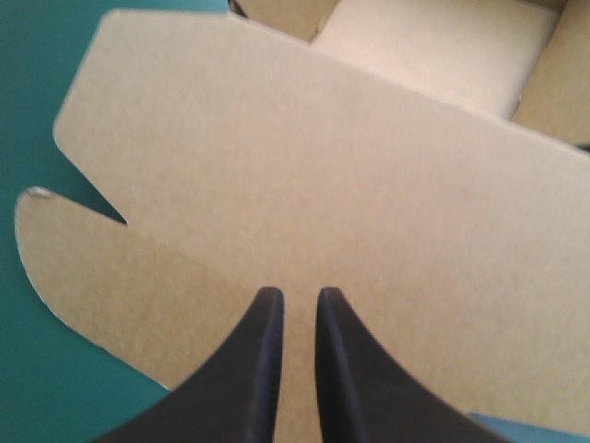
[request] How far would I have to move to get from the spot at pixel (324, 310) to the open tray at pixel (432, 46) in a straight line? Measure in millimeters. Digits only.
[reply] 373
[request] Where along the depth axis is the open tray at pixel (432, 46), counting from the camera? Measure in millimeters. Digits only.
[reply] 416
[request] Let me know the depth of the spot at pixel (383, 64). Measure in millimeters. Digits only.
[reply] 415
[request] ok so the spot at pixel (346, 375) and the spot at pixel (505, 27), which one is further away from the camera in this shot
[reply] spot at pixel (505, 27)
[request] How far does the camera sit from the spot at pixel (343, 377)? Measure in millimeters. Digits only.
[reply] 78
[request] the depth at the spot at pixel (442, 17)? Measure in millimeters. Digits only.
[reply] 426
[request] How far are the spot at pixel (505, 27) and the spot at pixel (181, 422) from each other? Measure in millimeters. Digits only.
[reply] 455
